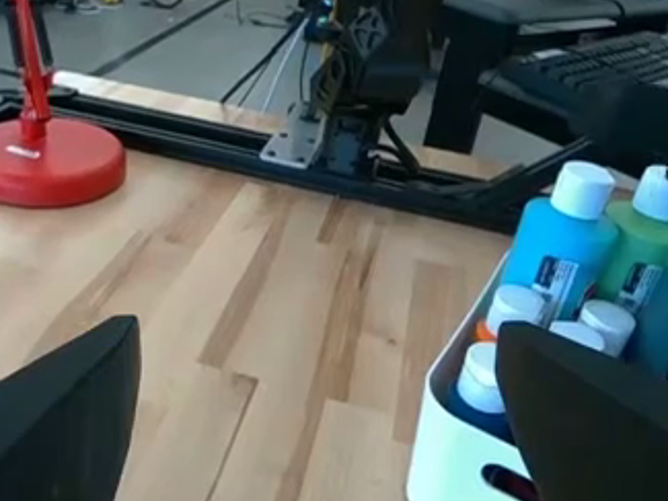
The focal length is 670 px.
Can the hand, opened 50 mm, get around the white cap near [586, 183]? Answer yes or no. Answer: yes
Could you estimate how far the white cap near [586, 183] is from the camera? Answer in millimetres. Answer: 341
